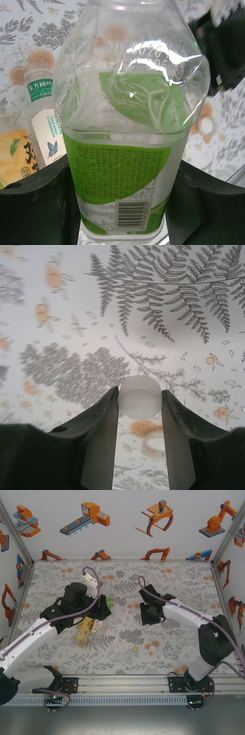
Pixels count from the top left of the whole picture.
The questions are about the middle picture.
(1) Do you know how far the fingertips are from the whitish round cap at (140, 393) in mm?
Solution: 12 millimetres
